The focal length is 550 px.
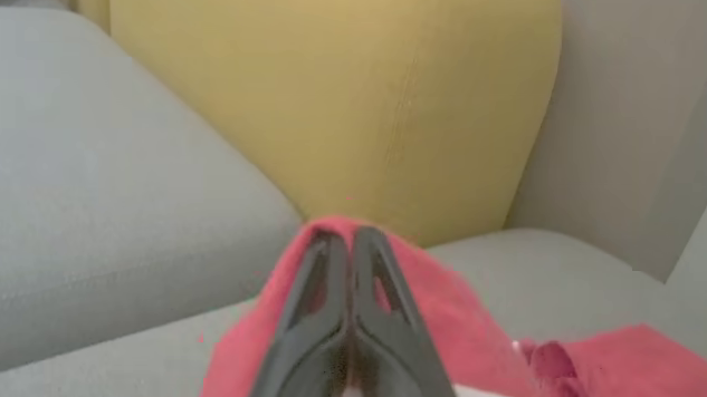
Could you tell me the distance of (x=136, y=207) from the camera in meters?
0.604

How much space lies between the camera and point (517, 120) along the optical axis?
0.730 metres

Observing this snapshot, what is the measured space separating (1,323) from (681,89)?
2.548 feet

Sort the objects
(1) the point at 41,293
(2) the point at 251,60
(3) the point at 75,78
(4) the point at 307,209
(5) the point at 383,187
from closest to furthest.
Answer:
1. (1) the point at 41,293
2. (5) the point at 383,187
3. (4) the point at 307,209
4. (2) the point at 251,60
5. (3) the point at 75,78

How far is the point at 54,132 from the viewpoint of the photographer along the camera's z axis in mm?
706

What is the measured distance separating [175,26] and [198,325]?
0.767m

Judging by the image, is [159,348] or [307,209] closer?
[159,348]

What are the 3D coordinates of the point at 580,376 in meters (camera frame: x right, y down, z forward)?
(0.149, 0.117, 0.357)

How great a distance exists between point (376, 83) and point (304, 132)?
15.5 centimetres

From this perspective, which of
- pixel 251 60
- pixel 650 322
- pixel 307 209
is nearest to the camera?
pixel 650 322

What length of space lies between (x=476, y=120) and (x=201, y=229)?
1.159 feet

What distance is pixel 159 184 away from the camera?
650mm

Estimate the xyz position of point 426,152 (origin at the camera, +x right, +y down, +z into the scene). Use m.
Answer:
(0.087, -0.055, 0.651)

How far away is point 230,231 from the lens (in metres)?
0.627

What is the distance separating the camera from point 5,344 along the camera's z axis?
479 mm

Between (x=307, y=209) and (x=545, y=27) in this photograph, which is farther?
(x=307, y=209)

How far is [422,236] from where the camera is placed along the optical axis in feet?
2.377

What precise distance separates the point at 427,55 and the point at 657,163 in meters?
0.343

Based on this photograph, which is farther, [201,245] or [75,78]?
[75,78]

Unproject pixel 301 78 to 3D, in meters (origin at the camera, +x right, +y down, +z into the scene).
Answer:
(-0.069, -0.159, 0.722)

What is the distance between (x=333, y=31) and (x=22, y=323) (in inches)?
17.93

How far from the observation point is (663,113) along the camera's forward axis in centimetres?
68.1

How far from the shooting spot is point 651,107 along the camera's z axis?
27.26 inches
